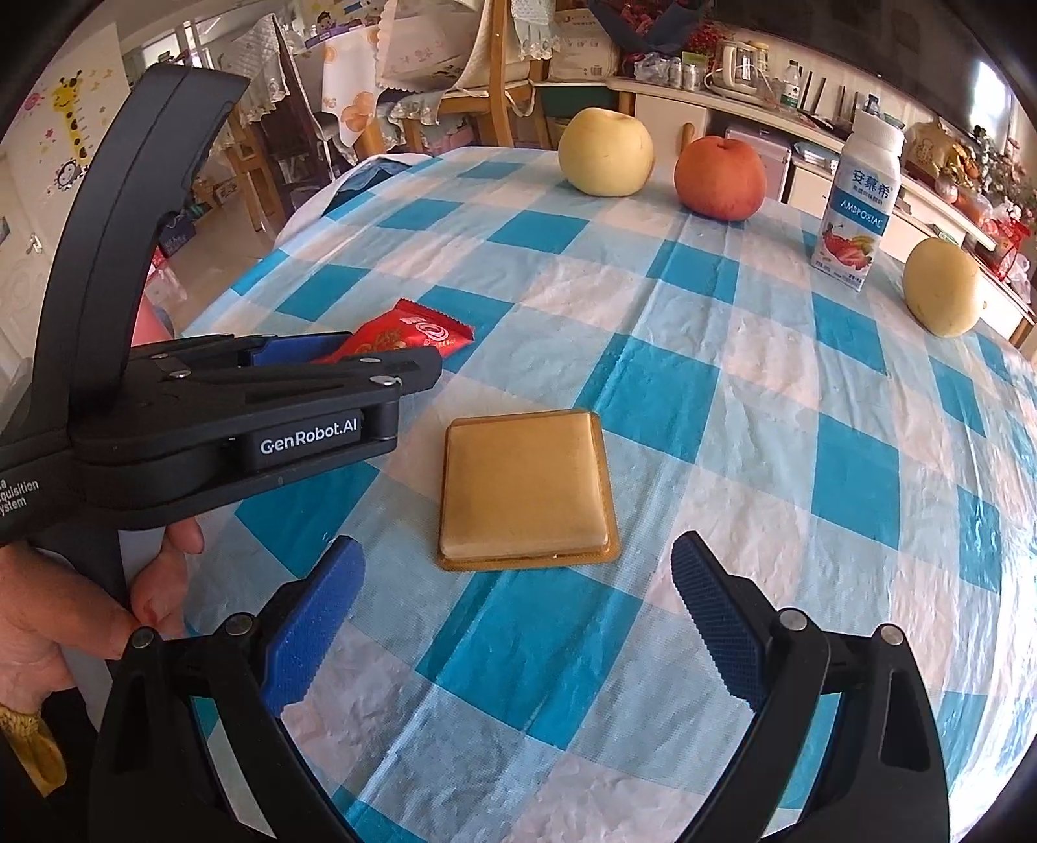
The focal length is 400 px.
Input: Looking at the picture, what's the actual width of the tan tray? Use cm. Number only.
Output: 6
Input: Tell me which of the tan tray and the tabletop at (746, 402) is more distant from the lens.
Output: tabletop
